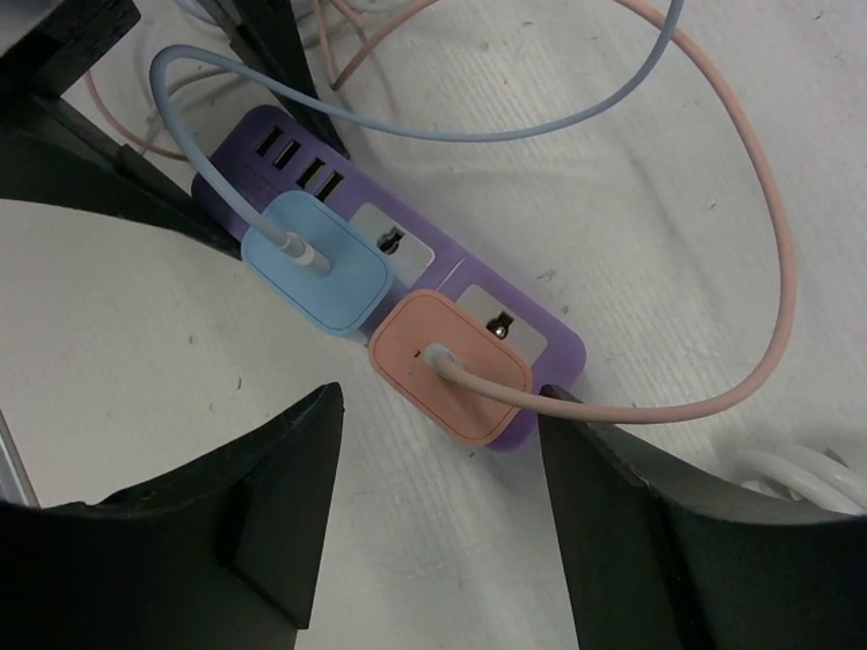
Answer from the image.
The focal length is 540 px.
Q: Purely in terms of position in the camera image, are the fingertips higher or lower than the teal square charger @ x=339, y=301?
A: lower
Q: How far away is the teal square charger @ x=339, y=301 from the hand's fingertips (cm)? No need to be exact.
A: 4 cm
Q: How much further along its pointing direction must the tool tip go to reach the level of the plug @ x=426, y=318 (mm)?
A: 13 mm
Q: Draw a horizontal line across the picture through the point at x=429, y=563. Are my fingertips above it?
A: yes
